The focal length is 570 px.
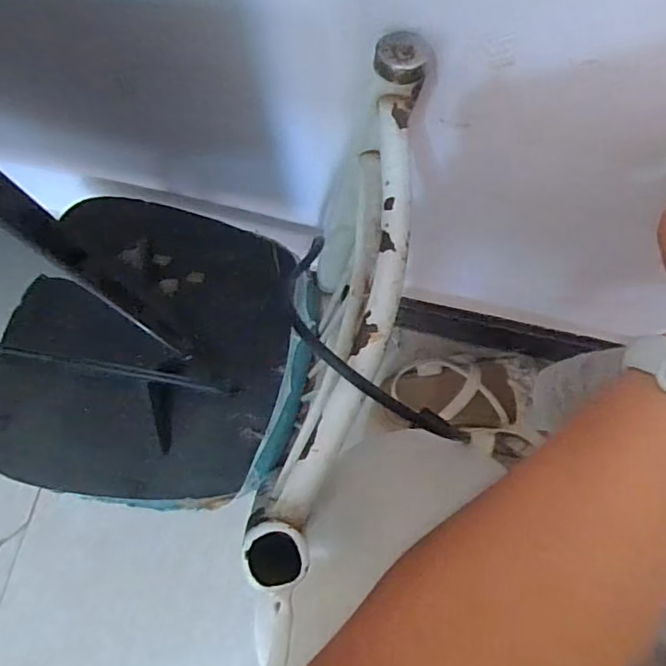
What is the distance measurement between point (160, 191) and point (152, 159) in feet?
0.140

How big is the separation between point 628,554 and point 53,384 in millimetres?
425

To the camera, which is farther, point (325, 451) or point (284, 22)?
point (284, 22)

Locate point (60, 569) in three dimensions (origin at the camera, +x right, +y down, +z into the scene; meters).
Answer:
(-0.317, 0.275, 0.684)

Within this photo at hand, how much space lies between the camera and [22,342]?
469mm

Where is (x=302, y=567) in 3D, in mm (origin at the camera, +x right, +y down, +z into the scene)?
(-11, 85, 212)

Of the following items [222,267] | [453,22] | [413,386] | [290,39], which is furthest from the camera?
[413,386]

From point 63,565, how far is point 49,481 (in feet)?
0.953

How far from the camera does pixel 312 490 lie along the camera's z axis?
0.765ft

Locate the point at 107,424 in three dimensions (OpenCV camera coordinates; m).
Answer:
(-0.178, 0.072, 0.461)

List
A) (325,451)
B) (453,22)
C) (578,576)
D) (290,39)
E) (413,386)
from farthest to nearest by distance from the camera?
(413,386)
(290,39)
(453,22)
(325,451)
(578,576)

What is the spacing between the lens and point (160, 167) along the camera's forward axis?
1.940 feet

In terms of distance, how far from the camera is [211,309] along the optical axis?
1.706ft

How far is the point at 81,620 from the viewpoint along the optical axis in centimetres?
67.4

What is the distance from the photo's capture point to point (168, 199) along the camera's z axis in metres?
0.563

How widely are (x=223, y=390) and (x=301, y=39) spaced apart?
300mm

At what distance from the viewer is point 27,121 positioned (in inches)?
18.69

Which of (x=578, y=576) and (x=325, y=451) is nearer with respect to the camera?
(x=578, y=576)

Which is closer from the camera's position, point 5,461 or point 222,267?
point 5,461

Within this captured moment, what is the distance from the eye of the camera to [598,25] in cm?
24.7

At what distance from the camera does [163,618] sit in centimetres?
68.2

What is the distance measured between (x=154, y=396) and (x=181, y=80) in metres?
0.340

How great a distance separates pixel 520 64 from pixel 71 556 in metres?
0.699
